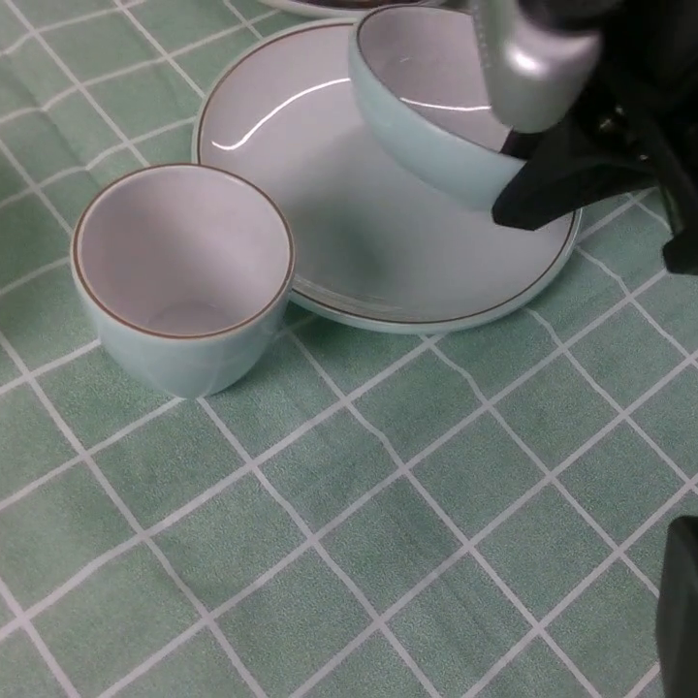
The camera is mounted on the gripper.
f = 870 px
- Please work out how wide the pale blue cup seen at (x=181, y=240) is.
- 2.8 inches.
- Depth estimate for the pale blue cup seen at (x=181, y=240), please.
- 13.5 inches.
